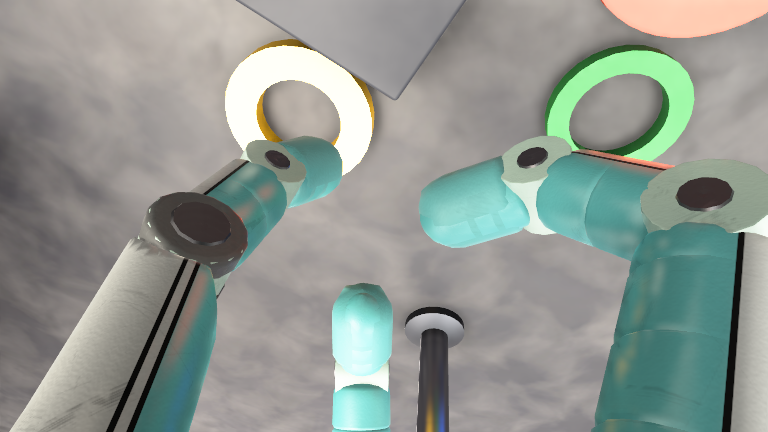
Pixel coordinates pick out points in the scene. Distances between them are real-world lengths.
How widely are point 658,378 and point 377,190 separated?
21.4cm

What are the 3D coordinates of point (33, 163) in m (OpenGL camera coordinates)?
(-0.218, 0.033, -0.275)

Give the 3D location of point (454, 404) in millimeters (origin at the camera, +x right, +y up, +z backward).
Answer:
(64, -170, -400)

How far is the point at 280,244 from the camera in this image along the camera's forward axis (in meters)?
0.297

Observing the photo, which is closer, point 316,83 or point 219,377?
point 316,83

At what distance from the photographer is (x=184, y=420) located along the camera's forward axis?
59mm

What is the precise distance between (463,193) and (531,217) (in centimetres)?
1.6

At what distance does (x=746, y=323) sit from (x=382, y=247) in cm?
23.9

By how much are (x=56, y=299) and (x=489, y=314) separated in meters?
0.346

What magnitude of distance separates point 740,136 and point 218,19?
259mm

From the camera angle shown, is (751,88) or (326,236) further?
(326,236)

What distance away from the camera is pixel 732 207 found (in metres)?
0.065

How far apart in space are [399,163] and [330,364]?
212 millimetres

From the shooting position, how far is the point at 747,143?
220 mm

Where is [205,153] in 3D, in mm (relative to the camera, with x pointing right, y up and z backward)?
(-104, 36, -257)

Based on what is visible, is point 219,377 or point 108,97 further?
point 219,377

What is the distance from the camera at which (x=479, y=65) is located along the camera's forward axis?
210mm

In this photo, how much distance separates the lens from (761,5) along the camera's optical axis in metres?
0.177

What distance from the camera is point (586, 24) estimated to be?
19.4cm

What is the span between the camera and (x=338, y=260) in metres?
0.301

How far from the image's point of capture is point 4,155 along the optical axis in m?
0.274

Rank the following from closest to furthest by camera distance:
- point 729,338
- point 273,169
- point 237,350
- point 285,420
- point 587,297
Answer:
point 729,338
point 273,169
point 587,297
point 237,350
point 285,420

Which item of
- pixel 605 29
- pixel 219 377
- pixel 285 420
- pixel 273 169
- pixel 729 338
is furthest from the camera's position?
pixel 285 420
